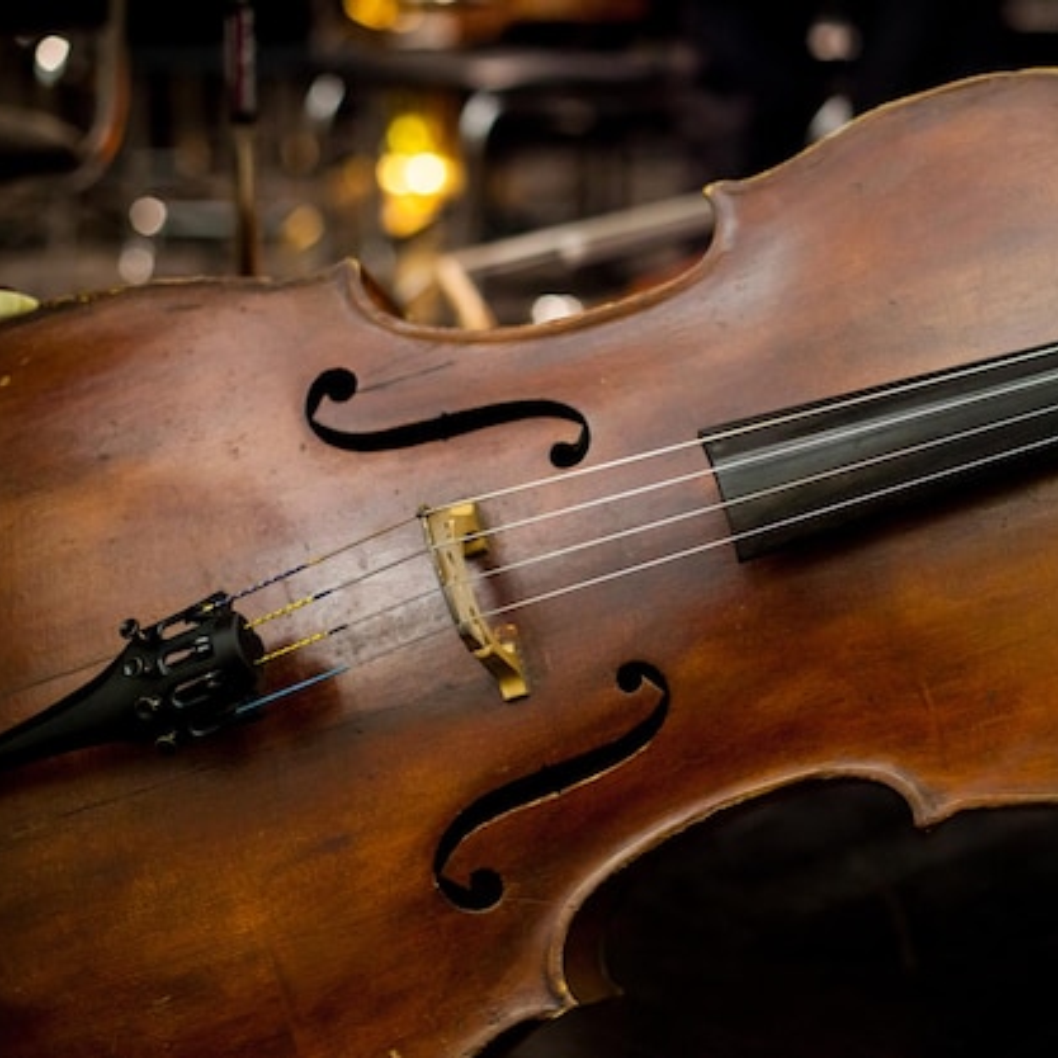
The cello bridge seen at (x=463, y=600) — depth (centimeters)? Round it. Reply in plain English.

Looking through the camera, the cello bridge seen at (x=463, y=600) is about 100 cm away.

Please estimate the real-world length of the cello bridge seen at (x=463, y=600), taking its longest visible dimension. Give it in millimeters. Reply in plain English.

Along its longest axis, the cello bridge seen at (x=463, y=600) measures 89 mm.

